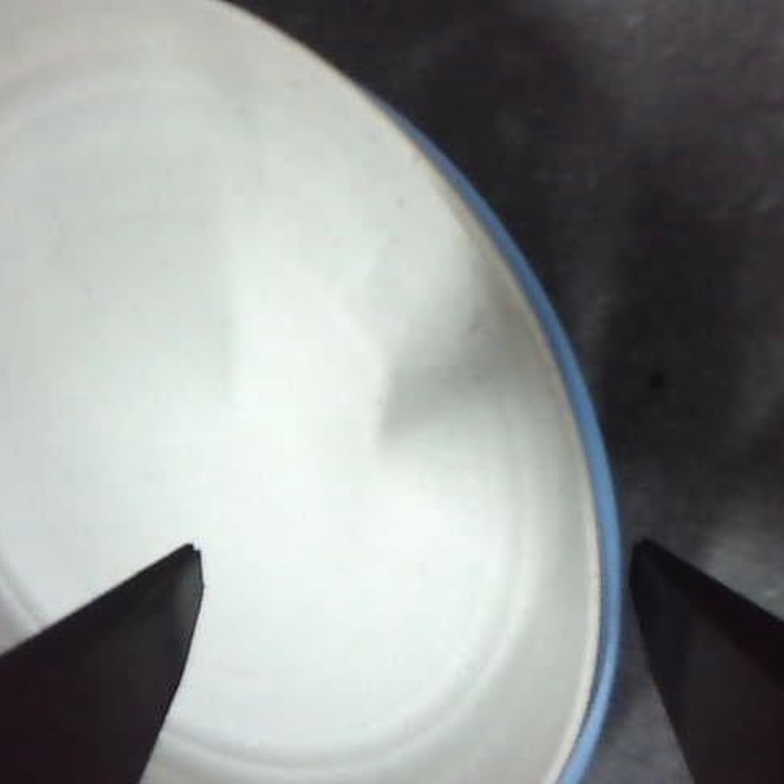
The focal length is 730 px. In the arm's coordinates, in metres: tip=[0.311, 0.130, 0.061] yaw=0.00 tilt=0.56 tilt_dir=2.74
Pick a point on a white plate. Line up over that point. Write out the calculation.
White plate: at (196, 306)
Going straight down, the gripper lands at: (498, 512)
Offset right in the picture ≈ -0.078 m
Offset up in the picture ≈ 0.039 m
Picture right, in the arm's axes = (cos(yaw), sin(yaw)) = (cos(0.00), sin(0.00)) = (1.000, 0.000)
Picture up, in the arm's axes = (-sin(yaw), cos(yaw)) = (0.000, 1.000)
Move = offset right × picture right + offset up × picture up = -0.078 × (1.000, 0.000) + 0.039 × (0.000, 1.000) = (-0.078, 0.039) m
Target = tip + move = (0.311, 0.130) + (-0.078, 0.039) = (0.233, 0.169) m
Distance to move = √((-0.078)² + 0.039²) = 0.087 m
Lined up already (within 0.02 m)? 0.087 ≥ 0.02, so no
